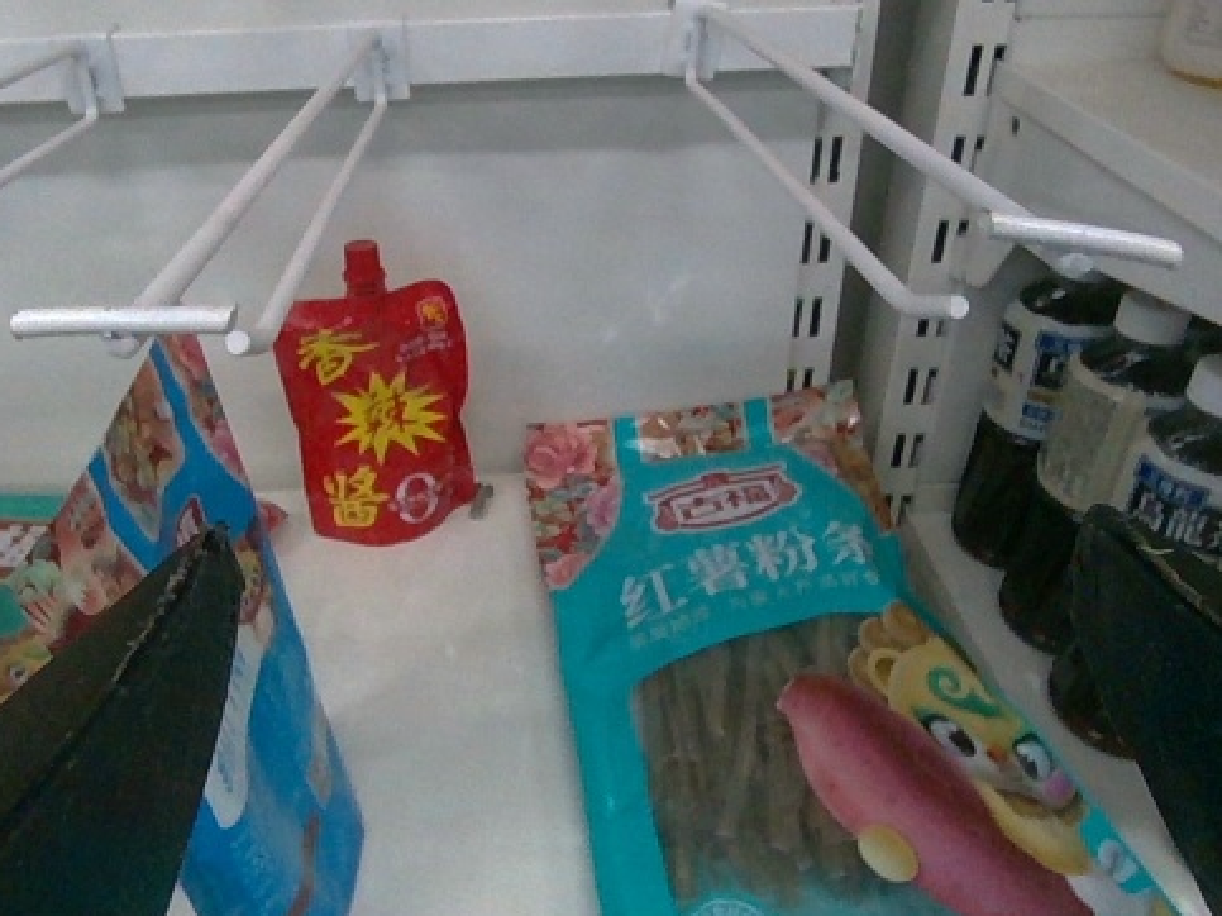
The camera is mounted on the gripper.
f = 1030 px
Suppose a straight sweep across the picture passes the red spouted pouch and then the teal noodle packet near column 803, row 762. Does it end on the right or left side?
right
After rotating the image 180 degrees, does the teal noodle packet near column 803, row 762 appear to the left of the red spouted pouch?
yes
